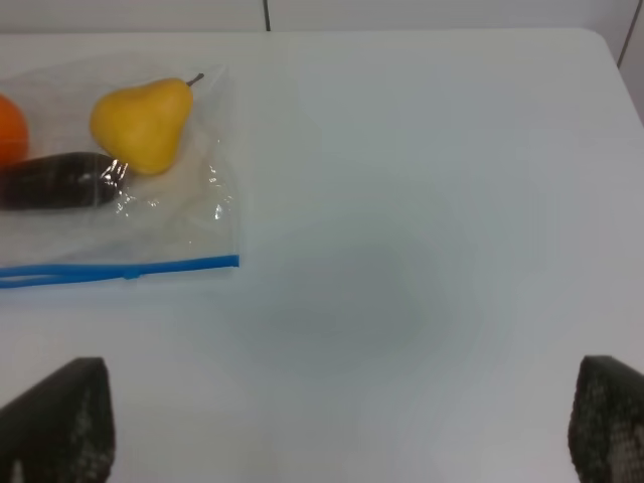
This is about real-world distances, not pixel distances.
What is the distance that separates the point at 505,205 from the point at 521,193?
0.02 meters

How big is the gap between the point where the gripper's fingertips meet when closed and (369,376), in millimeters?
309

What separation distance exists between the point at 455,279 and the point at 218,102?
0.30 meters

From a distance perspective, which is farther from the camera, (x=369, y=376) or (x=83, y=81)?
(x=83, y=81)

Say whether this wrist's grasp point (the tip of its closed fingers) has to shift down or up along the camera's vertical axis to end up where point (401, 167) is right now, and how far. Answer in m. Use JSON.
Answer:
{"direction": "up", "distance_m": 0.097}

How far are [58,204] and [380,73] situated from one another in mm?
338

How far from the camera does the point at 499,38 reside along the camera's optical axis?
676 mm

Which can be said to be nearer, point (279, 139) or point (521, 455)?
point (521, 455)

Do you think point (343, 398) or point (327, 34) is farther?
point (327, 34)

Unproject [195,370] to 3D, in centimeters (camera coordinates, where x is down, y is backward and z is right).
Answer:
(9.0, -43.1, -9.0)

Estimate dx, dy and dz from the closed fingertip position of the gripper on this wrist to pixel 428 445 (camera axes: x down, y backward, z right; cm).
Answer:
(9.9, -27.0, 6.3)

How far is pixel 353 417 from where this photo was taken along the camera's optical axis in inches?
15.92

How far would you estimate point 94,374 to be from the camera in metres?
0.11

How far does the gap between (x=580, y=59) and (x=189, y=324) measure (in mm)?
486

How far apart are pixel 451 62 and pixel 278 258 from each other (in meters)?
0.31

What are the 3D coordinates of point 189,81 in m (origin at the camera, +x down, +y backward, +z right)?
(-0.166, -0.635, -0.139)

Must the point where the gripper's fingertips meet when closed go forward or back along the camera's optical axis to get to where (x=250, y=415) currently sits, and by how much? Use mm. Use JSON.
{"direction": "forward", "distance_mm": 289}

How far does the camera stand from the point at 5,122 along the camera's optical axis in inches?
20.76

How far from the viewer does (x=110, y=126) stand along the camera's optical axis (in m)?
0.50

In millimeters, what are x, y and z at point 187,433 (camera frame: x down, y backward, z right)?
(125, -403, -89)

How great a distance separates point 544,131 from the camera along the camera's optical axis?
575 mm

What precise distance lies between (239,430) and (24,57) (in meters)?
0.50

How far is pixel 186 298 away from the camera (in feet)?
1.54

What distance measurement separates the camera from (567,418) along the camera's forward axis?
0.40 m

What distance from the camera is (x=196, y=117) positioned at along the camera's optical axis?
0.60 meters
